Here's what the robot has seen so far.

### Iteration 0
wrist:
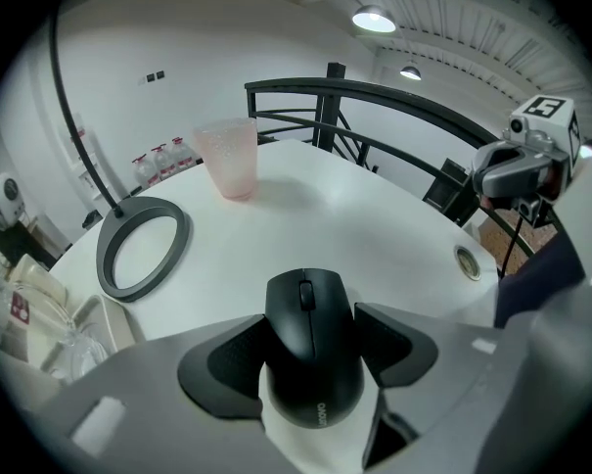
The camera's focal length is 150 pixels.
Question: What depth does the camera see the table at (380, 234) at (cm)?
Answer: 17.8


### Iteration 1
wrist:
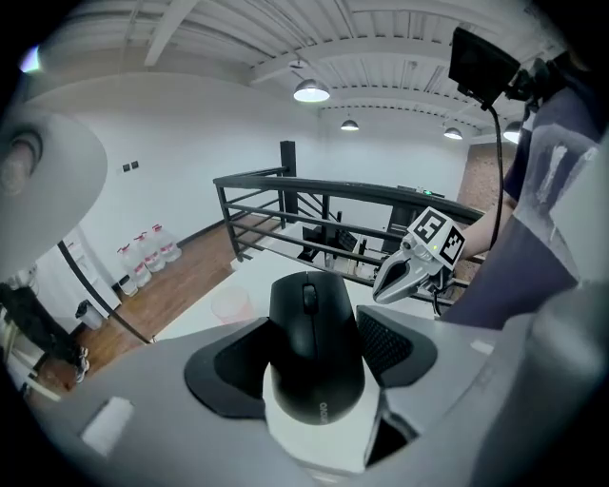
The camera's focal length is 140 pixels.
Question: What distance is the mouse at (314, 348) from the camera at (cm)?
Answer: 7.9

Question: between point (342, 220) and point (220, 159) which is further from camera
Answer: point (342, 220)

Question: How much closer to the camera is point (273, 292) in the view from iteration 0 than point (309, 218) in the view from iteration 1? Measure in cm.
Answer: 72.2

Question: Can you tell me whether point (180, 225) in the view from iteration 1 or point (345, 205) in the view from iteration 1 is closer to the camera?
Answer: point (180, 225) in the view from iteration 1

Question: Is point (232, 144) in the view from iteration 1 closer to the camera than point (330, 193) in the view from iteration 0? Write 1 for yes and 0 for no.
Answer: 0

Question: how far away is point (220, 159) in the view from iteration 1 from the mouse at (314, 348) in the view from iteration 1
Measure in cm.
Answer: 294.3

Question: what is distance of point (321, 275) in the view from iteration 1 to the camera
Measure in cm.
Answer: 10.8

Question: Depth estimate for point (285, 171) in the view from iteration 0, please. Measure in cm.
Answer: 27.1

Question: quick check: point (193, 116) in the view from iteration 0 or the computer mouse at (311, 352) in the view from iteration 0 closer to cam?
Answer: computer mouse at (311, 352) in the view from iteration 0

